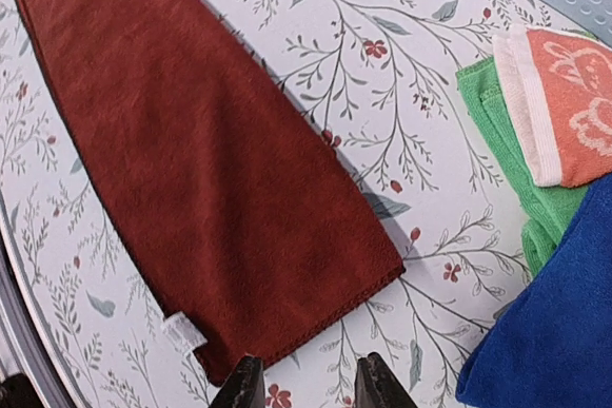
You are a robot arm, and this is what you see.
Query: Is the white label left or right of the robot hand?
Result: Compared with the jaws, the white label is off to the left.
Query: Work out how far the gripper fingertips are from the blue towel at (557,366).
Result: Right now, the blue towel at (557,366) is 6.9 inches from the gripper tips.
Query: What's the left-right separation from the fingertips to the rust-brown towel at (251,234)?
Result: The left-right offset of the rust-brown towel at (251,234) with respect to the end effector is 1.3 inches to the left.
Query: How much should the claw move across and up or down to aim at the green towel at (550,208)?
Result: The sideways and vertical offset from the gripper's axis to the green towel at (550,208) is 5.4 inches to the right and 0.1 inches up.
Query: Along the gripper's pointing direction, would the rust-brown towel at (251,234) lie beyond a 10 inches advance? Reply YES or NO.
Result: NO
Query: Given the gripper's current pointing direction, how far ahead of the fingertips is the green towel at (550,208)?
Result: The approach depth from the fingertips to the green towel at (550,208) is about 3.4 inches.
Query: How far ahead of your fingertips is the white label, counting only the way the gripper faces?
Result: Along the gripper's pointing direction, the white label lies ahead of the fingertips by 2.9 inches.
